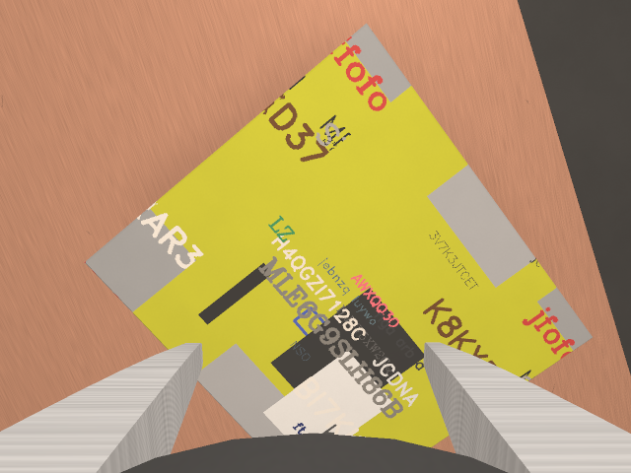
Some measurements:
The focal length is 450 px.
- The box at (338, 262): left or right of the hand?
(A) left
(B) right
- (B) right
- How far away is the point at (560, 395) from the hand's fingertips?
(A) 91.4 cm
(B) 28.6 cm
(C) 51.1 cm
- (B) 28.6 cm
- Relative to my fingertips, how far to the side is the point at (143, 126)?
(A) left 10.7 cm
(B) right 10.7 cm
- (A) left 10.7 cm
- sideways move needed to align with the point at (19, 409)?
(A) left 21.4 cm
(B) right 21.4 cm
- (A) left 21.4 cm
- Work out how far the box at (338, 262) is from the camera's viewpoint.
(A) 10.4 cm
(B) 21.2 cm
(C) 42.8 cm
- (B) 21.2 cm
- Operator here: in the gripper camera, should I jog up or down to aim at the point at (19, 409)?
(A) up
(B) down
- (B) down
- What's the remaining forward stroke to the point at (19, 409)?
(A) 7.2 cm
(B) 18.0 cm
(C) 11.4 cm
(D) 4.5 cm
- (B) 18.0 cm
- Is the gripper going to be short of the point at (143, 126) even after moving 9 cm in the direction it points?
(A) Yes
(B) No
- (A) Yes
